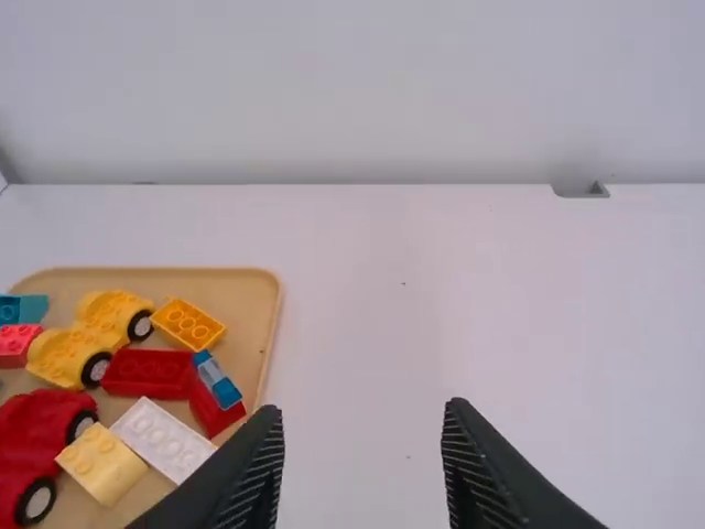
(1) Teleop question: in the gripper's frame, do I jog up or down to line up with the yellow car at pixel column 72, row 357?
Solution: down
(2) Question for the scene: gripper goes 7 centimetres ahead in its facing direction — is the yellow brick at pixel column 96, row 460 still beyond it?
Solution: yes
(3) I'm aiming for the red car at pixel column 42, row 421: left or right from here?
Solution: left
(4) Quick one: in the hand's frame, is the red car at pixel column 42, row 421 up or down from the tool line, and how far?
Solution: 15.3 centimetres down
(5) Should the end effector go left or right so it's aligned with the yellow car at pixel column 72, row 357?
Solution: left
